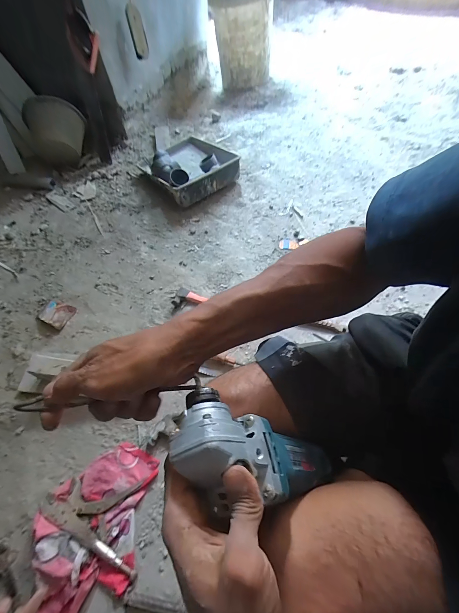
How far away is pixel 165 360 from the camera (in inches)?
7.91

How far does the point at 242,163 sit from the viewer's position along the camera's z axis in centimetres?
105.6

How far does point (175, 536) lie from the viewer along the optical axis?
17.1 cm

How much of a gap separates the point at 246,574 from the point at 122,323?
65.6cm

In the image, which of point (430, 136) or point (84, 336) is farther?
point (430, 136)

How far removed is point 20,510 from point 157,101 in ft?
5.01

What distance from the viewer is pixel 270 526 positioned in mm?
213

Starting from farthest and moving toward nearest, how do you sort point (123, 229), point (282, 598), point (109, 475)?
1. point (123, 229)
2. point (109, 475)
3. point (282, 598)

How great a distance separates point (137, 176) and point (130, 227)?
29.2cm

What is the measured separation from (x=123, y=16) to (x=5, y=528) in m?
1.53

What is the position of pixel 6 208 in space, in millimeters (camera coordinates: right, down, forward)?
(-855, -372, 1007)

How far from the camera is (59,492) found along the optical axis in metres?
0.51

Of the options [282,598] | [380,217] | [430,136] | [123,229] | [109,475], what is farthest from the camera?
[430,136]

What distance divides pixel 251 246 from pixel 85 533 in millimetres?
787

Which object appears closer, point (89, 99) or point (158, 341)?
point (158, 341)

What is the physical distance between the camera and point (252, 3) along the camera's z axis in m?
1.18

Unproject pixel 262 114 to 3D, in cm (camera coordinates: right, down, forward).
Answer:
(15.0, -88.5, 126.3)

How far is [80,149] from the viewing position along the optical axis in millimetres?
1187

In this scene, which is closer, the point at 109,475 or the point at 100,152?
the point at 109,475

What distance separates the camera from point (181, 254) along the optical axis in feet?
2.75

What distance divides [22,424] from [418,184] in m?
0.81

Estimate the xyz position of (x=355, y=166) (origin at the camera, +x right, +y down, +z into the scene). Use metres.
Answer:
(0.479, -0.533, 1.043)

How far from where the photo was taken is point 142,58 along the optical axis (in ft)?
3.56
